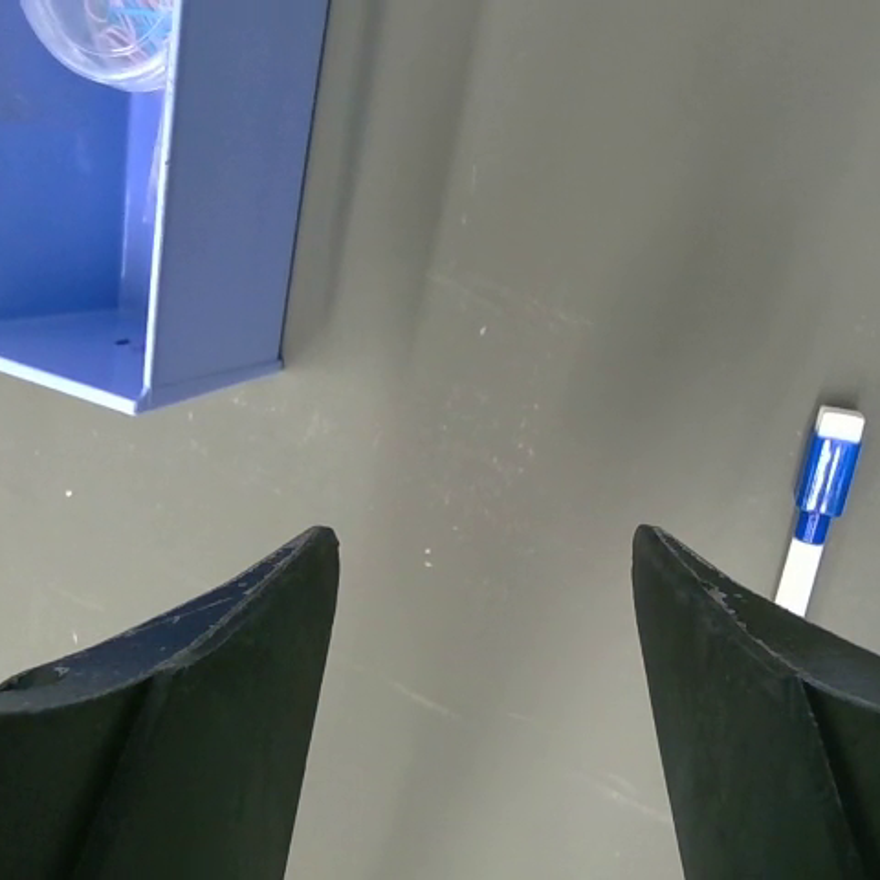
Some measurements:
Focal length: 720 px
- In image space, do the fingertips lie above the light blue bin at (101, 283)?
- No.
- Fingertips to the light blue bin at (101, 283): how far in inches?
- The Euclidean distance from the gripper fingertips to the light blue bin at (101, 283) is 7.8 inches.
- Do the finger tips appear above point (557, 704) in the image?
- Yes.
